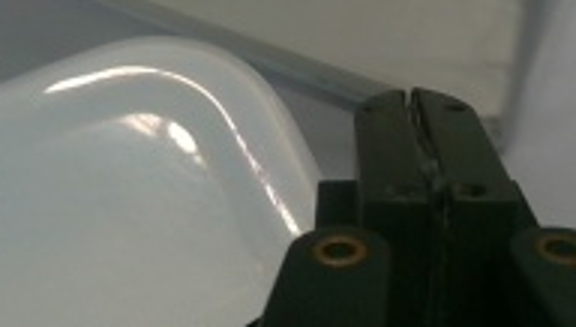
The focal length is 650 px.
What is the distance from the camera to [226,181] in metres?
0.183

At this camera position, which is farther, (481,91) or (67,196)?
(67,196)

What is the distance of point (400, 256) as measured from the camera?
0.080 meters

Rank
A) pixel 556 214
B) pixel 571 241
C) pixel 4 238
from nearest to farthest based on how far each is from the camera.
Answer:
1. pixel 571 241
2. pixel 556 214
3. pixel 4 238

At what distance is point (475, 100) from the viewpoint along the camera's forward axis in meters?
0.162

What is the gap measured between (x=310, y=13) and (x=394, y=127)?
0.092 metres

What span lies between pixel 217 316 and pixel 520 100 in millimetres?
97

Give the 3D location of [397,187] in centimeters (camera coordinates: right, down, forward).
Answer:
(1.4, 0.3, 8.2)

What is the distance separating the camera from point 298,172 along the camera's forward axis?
0.576ft

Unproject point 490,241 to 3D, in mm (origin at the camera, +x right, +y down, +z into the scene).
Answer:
(24, 9, 77)

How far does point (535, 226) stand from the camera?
78 millimetres

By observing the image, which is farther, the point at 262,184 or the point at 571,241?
the point at 262,184

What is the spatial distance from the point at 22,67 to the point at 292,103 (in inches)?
3.57

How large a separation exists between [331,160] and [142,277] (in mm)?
58

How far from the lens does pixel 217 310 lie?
0.562ft

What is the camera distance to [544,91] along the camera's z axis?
0.569 feet

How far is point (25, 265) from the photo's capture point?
186mm

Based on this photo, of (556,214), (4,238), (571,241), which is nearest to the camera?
(571,241)

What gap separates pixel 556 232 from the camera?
7.5 cm

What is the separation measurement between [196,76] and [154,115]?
17 mm

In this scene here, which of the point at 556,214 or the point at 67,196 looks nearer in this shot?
the point at 556,214

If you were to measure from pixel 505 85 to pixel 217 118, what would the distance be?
80mm

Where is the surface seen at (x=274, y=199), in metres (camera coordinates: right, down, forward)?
(-0.003, 0.009, 0.175)
